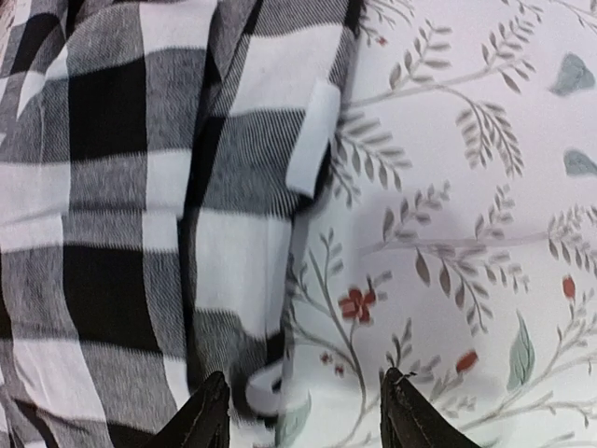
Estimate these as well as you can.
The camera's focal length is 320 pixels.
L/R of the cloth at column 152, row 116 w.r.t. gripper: Left.
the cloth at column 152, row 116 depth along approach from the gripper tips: 4.5 cm.
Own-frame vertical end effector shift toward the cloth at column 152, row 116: Up.
